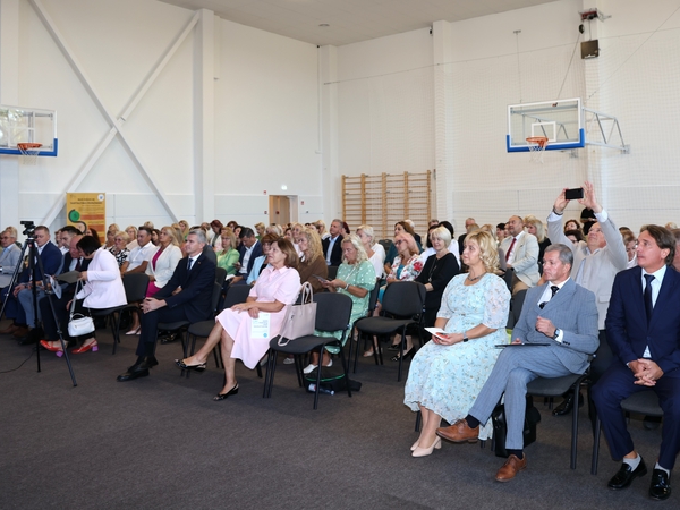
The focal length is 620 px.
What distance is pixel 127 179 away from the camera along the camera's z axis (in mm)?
12287

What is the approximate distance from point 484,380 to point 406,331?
77.3 inches

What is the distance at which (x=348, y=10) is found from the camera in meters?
13.0

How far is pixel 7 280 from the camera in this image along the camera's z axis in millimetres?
7600

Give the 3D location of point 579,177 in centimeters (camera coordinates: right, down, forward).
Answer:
(467, -151, 1194)

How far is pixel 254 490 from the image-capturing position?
310cm

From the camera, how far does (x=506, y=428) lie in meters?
3.47

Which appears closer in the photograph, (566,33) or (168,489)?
(168,489)

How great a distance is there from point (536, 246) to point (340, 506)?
15.1 feet

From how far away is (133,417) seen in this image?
169 inches

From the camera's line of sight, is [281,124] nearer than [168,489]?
No

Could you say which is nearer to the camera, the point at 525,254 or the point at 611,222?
the point at 611,222

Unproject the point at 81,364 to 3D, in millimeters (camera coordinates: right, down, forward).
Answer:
(-2454, 1037, 5883)

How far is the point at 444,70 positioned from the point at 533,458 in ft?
37.8

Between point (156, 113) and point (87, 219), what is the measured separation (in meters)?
2.65

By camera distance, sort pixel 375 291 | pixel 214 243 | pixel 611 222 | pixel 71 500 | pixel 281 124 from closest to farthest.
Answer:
pixel 71 500 → pixel 611 222 → pixel 375 291 → pixel 214 243 → pixel 281 124

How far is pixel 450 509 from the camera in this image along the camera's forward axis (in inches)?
112

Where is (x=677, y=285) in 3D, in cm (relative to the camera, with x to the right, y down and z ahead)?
(173, 15, 313)

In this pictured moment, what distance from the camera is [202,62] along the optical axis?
42.5 feet

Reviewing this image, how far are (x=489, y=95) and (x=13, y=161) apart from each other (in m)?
9.33

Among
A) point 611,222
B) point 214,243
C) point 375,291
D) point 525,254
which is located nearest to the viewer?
point 611,222

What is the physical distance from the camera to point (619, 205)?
11.5 metres

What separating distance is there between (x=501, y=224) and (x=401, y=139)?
5000 mm
